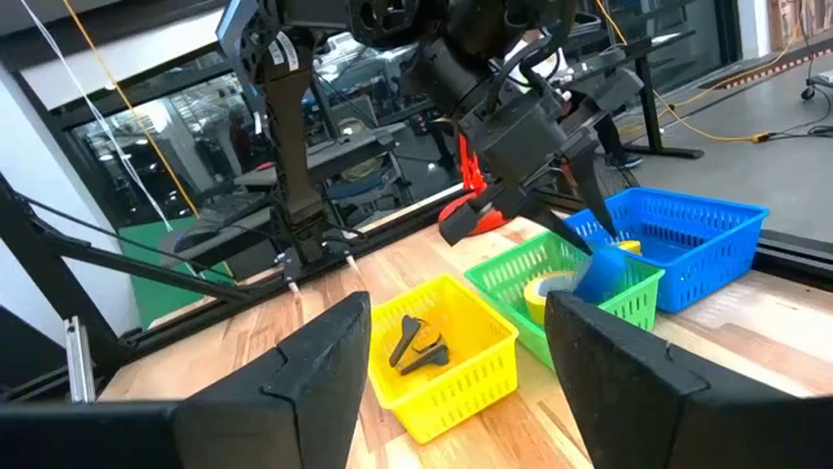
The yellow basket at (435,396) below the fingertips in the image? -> yes
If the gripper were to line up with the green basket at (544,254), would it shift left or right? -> right
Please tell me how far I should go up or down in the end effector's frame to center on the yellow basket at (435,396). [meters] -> down 0.159 m
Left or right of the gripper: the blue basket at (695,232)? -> right
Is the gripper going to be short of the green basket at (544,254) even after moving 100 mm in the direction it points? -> yes
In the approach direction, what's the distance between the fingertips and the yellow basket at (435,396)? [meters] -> 0.148 m
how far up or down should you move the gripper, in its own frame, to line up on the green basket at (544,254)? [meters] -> down 0.124 m
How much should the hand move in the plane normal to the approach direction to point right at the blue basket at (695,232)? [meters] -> right 0.252 m / down 0.084 m
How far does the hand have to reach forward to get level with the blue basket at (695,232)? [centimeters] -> 28.5 cm
